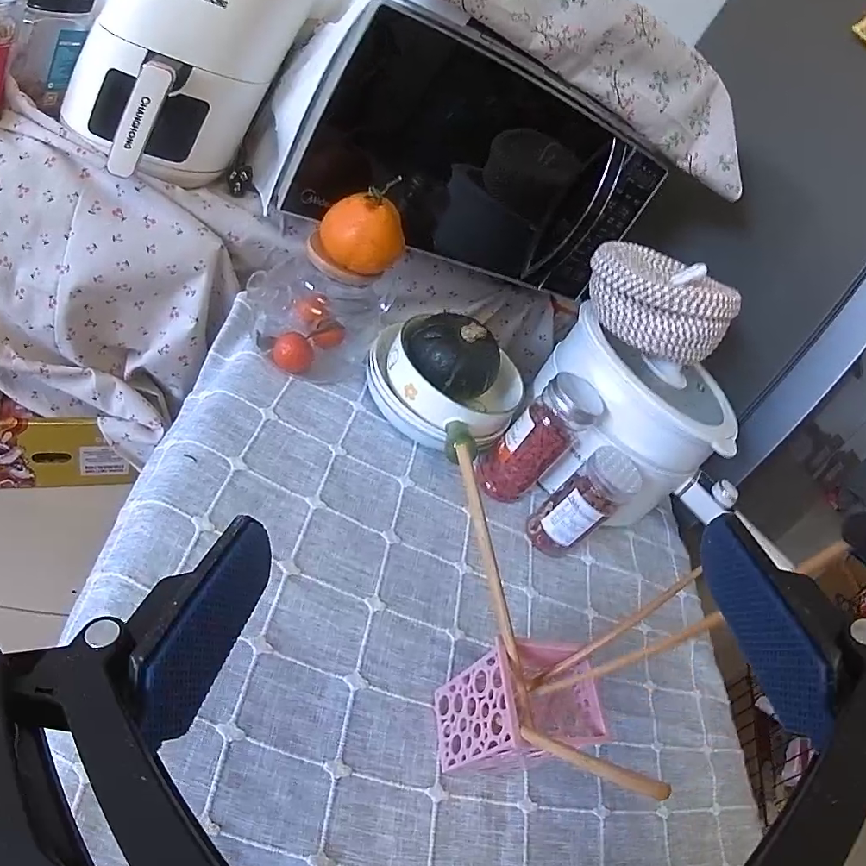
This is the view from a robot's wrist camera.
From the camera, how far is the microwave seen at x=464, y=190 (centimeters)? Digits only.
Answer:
58.6
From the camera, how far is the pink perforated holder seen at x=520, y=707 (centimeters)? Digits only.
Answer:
26.8
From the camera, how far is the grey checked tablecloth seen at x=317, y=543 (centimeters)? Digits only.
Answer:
39.7
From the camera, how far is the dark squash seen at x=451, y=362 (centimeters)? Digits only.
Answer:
53.7
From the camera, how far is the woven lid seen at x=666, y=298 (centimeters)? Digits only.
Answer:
50.5
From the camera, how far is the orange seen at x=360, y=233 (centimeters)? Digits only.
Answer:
45.7
